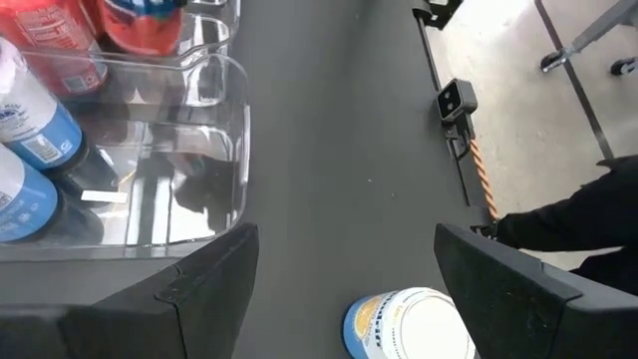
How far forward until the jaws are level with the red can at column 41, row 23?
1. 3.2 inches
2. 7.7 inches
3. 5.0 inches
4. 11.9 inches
2
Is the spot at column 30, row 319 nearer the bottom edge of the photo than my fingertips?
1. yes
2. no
1
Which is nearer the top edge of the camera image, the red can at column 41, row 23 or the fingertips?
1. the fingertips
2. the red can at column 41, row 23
2
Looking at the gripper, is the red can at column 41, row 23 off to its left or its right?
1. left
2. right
1
